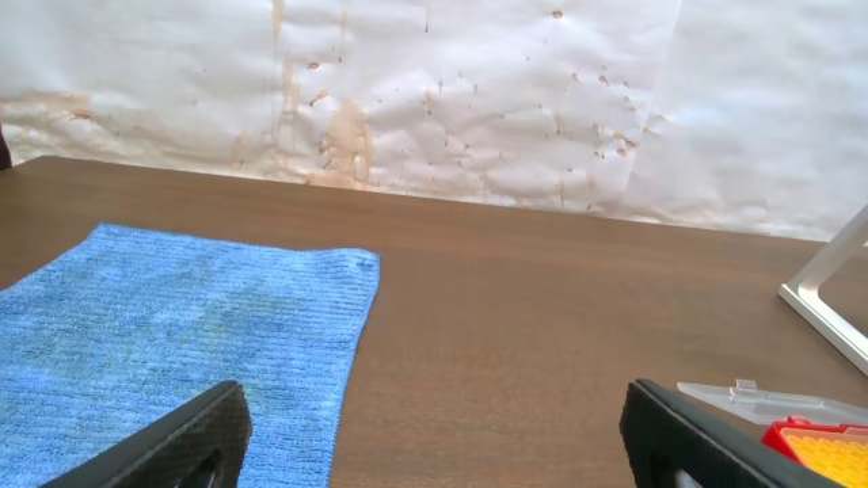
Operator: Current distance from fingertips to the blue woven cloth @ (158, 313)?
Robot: about 0.335 metres
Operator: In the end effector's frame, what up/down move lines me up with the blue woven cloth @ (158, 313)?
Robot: 0.132 metres down
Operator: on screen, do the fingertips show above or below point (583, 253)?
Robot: below
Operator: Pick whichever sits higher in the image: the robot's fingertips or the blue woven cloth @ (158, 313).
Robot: the blue woven cloth @ (158, 313)
